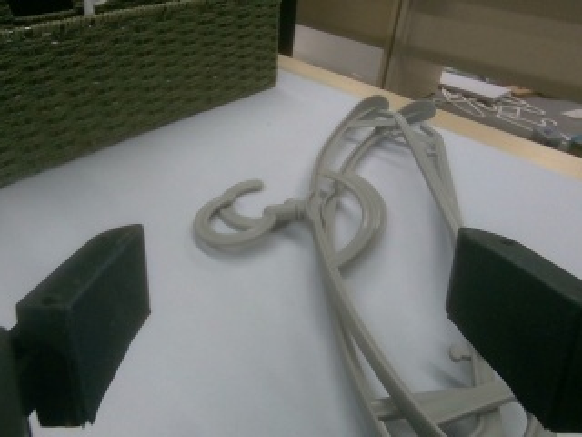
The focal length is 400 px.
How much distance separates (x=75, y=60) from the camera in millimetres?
325

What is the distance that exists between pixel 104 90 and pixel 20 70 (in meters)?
0.07

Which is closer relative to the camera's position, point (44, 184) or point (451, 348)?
point (451, 348)

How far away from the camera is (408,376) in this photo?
8.75 inches

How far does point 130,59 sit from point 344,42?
2157 millimetres

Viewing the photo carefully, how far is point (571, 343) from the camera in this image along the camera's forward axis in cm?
7.2

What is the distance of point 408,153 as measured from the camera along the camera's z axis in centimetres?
40.7

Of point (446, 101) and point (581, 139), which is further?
point (446, 101)

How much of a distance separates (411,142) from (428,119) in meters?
0.10

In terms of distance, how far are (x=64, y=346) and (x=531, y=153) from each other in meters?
0.51

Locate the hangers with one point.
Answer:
(348, 226)

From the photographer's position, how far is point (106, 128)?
0.38 m

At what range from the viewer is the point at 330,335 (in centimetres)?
23.9

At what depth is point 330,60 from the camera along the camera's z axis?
7.900 ft

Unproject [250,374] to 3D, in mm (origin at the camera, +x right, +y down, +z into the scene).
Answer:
(-23, 86, 215)

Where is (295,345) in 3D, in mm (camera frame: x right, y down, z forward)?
(2, 74, 232)

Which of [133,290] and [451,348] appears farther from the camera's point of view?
[451,348]

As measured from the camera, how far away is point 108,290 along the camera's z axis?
70mm
